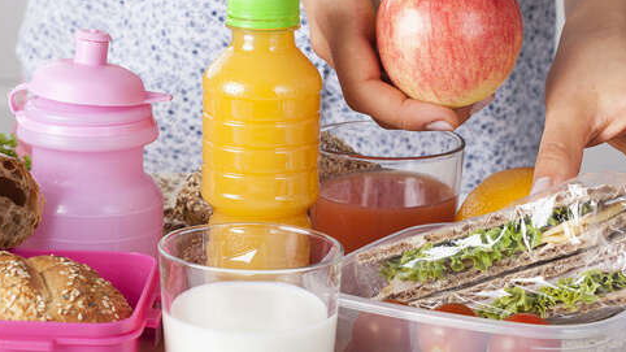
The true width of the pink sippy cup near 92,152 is 3 inches.
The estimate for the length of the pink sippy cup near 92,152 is 5 inches.
